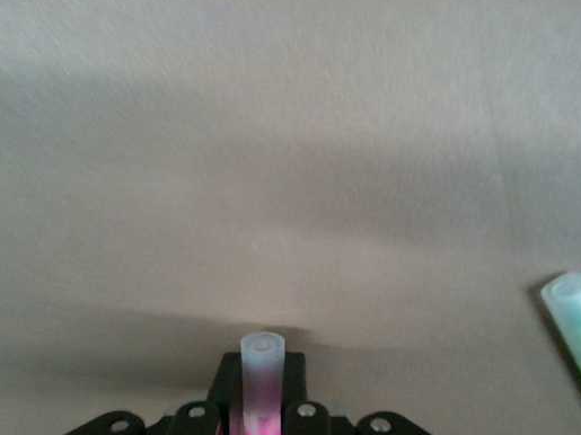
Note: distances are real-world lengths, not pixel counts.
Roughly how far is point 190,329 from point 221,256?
32 millimetres

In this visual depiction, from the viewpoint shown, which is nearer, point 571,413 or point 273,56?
point 273,56

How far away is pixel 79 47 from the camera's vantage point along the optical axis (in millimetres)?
139

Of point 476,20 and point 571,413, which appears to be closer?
point 476,20

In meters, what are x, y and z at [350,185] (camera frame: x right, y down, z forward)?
(0.020, -0.011, 0.150)

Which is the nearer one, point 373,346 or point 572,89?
point 572,89

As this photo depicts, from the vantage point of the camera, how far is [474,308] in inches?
6.34

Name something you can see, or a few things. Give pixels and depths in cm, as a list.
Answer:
- pink marker (261,431): 14.9 cm

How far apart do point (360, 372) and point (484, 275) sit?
5.9 centimetres

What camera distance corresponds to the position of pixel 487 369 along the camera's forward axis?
6.58 inches

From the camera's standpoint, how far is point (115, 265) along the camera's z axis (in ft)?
0.515

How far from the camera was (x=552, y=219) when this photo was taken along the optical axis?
6.02 inches

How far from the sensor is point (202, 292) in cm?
15.9

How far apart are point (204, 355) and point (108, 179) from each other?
0.074 metres

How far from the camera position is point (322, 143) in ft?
0.481

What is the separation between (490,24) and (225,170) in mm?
96

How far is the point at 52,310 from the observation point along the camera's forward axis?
0.529ft

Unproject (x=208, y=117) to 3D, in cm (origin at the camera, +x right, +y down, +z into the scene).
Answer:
(-2.7, -3.3, 14.5)
